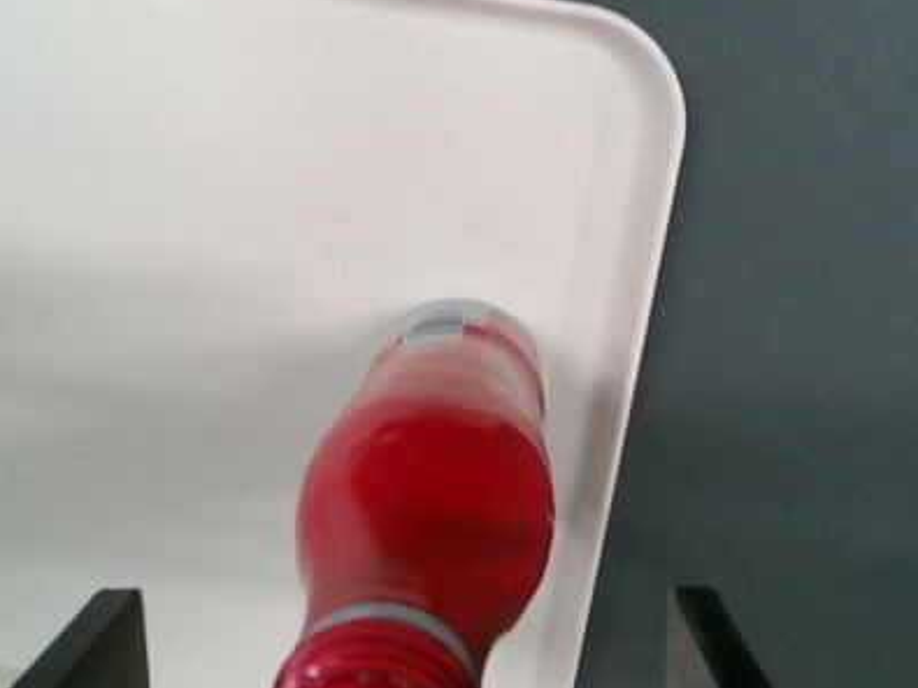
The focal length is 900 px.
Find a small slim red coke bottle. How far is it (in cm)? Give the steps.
Pixel: (426, 496)
Edge pixels: (299, 562), (526, 605)
Apparent size = √((526 − 299)² + (605 − 562)²) = 231 px
True size ≈ 4.1 cm
Distance = focal length × true size / apparent size = 900 × 4.1 / 231 = 16.0 cm
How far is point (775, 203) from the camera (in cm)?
27.9
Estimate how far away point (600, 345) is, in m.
0.286
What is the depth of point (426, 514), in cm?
15.4
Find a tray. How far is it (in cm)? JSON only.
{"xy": [75, 210], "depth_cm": 28.6}
